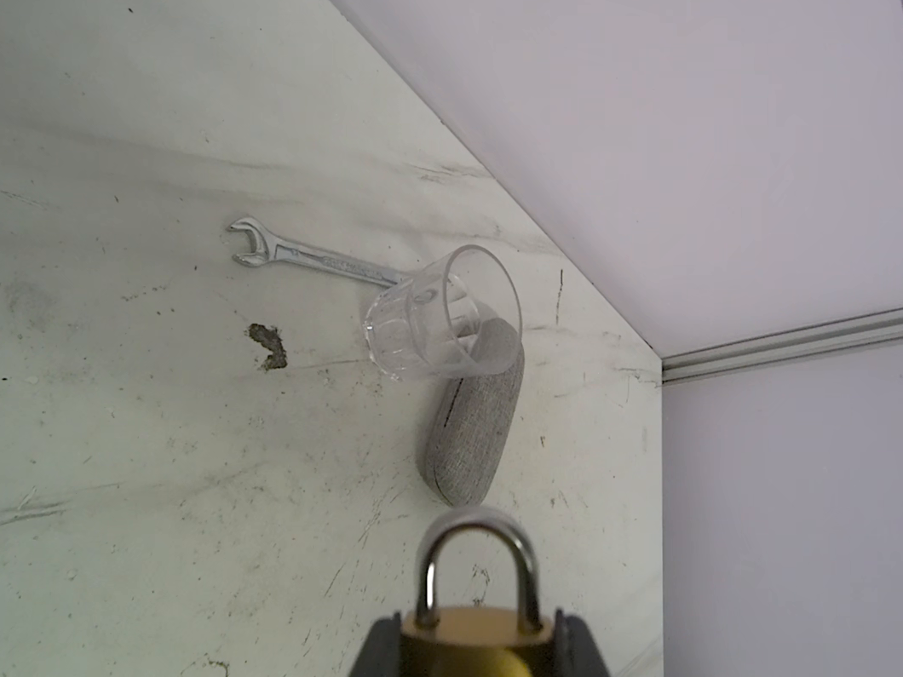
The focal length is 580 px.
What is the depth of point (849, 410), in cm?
71.5
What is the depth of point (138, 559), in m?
0.279
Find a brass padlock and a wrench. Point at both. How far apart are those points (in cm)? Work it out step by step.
Brass padlock: pixel (475, 653), depth ≈ 8.1 cm
Wrench: pixel (271, 249), depth ≈ 36.9 cm
Difference in the image plane ≈ 16.2 cm
Depth difference = 36.9 - 8.1 = 28.8 cm
Distance = √(difference in the image plane² + depth difference²) = √(16.2² + 28.8²) = 33.0 cm
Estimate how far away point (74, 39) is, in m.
0.305
